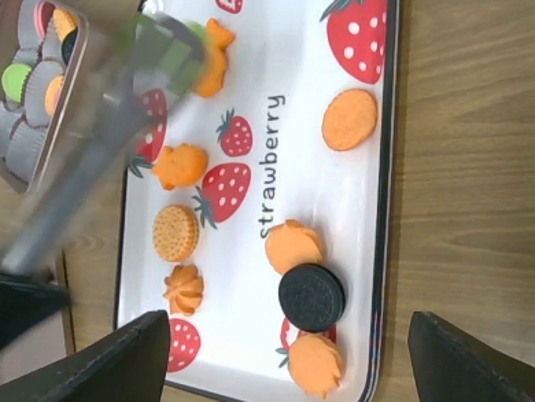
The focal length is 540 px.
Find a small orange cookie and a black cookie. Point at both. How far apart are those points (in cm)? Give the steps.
Small orange cookie: pixel (176, 225), depth ≈ 44.3 cm
Black cookie: pixel (309, 290), depth ≈ 34.8 cm
Offset across the image ≈ 11.5 cm
Depth offset = 44.3 − 34.8 = 9.5 cm
Total distance = √(offset across the image² + depth offset²) = √(11.5² + 9.5²) = 14.9 cm
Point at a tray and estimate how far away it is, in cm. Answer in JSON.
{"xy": [286, 74], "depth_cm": 39.6}
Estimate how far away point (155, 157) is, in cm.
48.0
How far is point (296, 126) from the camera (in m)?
0.39
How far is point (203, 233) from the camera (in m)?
0.44
